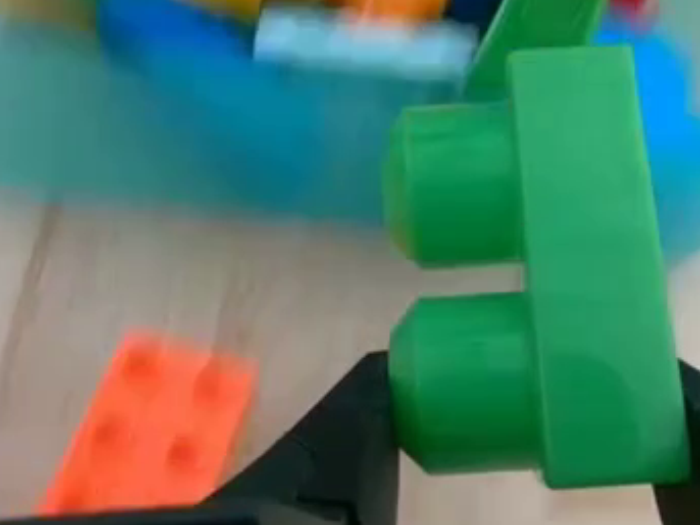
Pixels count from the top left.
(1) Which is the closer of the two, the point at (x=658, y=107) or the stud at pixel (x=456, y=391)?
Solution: stud at pixel (x=456, y=391)
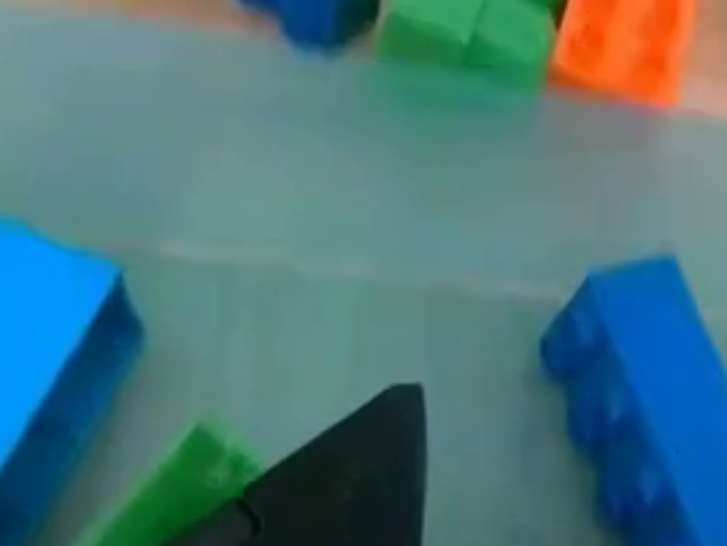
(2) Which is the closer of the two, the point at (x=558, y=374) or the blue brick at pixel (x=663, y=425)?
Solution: blue brick at pixel (x=663, y=425)
